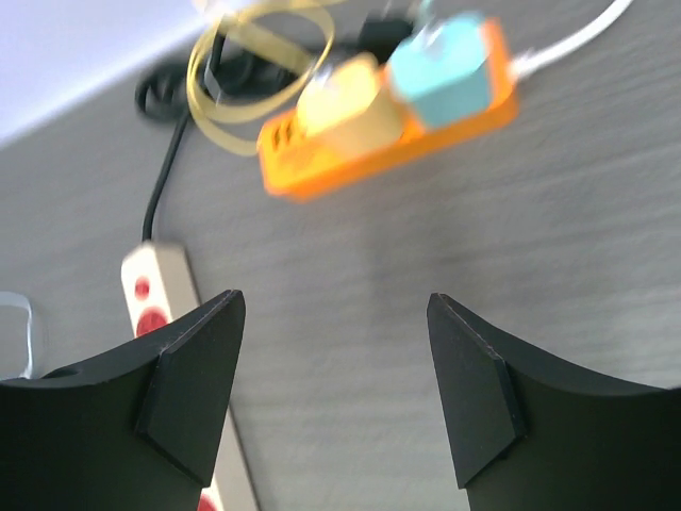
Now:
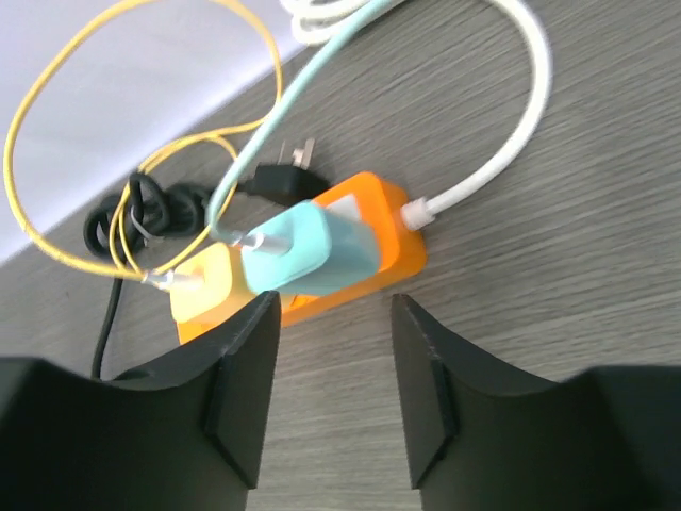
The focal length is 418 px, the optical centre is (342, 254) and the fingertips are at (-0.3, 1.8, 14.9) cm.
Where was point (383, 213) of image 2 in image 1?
[500, 54]
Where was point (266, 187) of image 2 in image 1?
[371, 40]
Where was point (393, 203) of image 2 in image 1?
[505, 50]
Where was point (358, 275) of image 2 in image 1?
[475, 104]
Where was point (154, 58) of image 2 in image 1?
out of view
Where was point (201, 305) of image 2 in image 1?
[339, 113]
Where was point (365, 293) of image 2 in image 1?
[467, 137]
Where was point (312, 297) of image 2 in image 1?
[423, 129]
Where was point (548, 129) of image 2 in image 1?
out of view
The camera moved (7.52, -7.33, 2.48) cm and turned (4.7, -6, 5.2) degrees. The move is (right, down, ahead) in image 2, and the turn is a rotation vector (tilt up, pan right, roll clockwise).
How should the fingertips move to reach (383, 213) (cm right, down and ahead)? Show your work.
Same point in image 1: (500, 54)
Lens distortion: small
Corrected for the turn = (500, 54) rotated by (-4.7, 6, -5.2) degrees = (527, 72)
Disparity in x = 527 - 383 = 144 px
Pixels from centre = 527 - 342 = 185 px
Depth = (focal length × move right - pixels from centre × move ahead) / disparity = (418 × 7.52 - 185 × 2.48) / 144 = (3143.36 - 458.8) / 144 = 2684.56 / 144 = 18.6 cm
Right of the camera = (x - centre x) × depth / focal length = (383 - 342) × 18.6 / 418 = 1.8 cm
Down from the camera = (y - centre y) × depth / focal length = (213 - 254) × 18.6 / 418 = -1.8 cm
From the fingertips = (right, down, depth) - fingertips = (1.8, -1.8, 18.6) - (-0.3, 1.8, 14.9) = (2.1, -3.6, 3.7) cm
Between the fingers? no
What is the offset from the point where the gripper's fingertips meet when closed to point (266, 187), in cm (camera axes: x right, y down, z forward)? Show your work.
Same point in image 1: (371, 40)
Lens distortion: small
Corrected for the turn = (371, 40) rotated by (-4.7, 6, -5.2) degrees = (396, 76)
Disparity in x = 396 - 266 = 130 px
Pixels from centre = 396 - 342 = 54 px
Depth = (focal length × move right - pixels from centre × move ahead) / disparity = (418 × 7.52 - 54 × 2.48) / 130 = (3143.36 - 133.92) / 130 = 3009.44 / 130 = 23.1 cm
Right of the camera = (x - centre x) × depth / focal length = (266 - 342) × 23.1 / 418 = -4.2 cm
Down from the camera = (y - centre y) × depth / focal length = (187 - 254) × 23.1 / 418 = -3.7 cm
From the fingertips = (right, down, depth) - fingertips = (-4.2, -3.7, 23.1) - (-0.3, 1.8, 14.9) = (-3.9, -5.5, 8.2) cm
Between the fingers? no
